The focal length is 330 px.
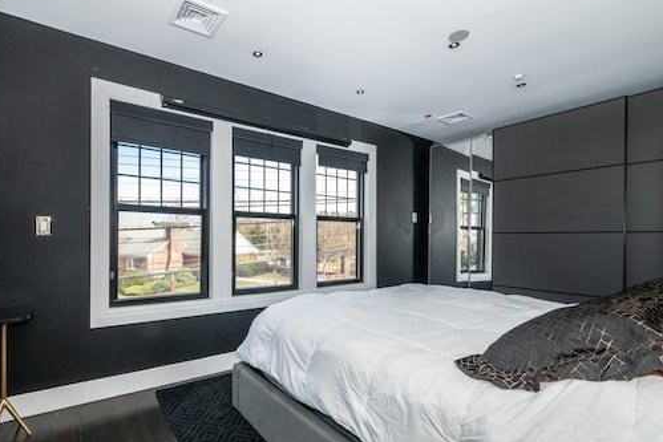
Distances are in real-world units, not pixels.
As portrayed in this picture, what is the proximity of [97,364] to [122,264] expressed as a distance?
2.60ft

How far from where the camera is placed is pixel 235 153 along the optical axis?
3217 mm

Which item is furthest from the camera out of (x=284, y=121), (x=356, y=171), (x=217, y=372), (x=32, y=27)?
(x=356, y=171)

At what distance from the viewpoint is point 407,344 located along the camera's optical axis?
1.43m

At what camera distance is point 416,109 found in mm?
4078

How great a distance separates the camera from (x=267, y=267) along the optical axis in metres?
3.53

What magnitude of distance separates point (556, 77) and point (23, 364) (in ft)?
16.3

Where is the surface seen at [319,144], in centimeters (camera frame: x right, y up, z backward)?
(-17, 88, -389)

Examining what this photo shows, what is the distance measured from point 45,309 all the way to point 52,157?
1.11 metres

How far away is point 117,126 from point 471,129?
431cm

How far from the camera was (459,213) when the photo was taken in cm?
479

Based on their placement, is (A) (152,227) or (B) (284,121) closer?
(A) (152,227)

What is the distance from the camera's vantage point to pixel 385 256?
4.55 m

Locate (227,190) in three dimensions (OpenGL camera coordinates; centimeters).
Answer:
(-102, 29, -313)

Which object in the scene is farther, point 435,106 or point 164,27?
point 435,106

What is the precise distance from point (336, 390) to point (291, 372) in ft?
1.16

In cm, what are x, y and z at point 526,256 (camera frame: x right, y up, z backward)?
(220, -43, -396)

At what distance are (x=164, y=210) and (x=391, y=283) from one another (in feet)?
10.0

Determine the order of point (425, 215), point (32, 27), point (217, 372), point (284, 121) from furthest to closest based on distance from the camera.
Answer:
point (425, 215), point (284, 121), point (217, 372), point (32, 27)

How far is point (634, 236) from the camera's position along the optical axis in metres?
3.33

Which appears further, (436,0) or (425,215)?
(425,215)

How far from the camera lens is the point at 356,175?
4.41 m

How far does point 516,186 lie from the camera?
4.10m
